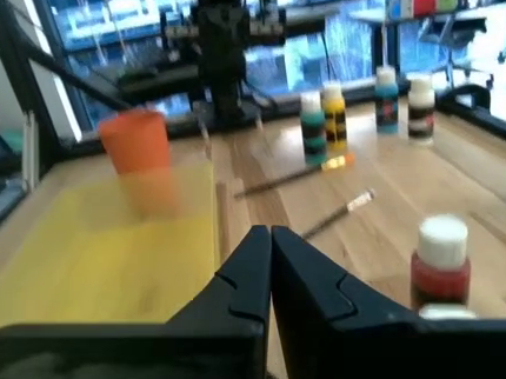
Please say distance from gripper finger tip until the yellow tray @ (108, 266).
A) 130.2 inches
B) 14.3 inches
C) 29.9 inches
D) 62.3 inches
B) 14.3 inches
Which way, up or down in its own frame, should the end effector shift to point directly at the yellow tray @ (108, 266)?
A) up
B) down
B) down
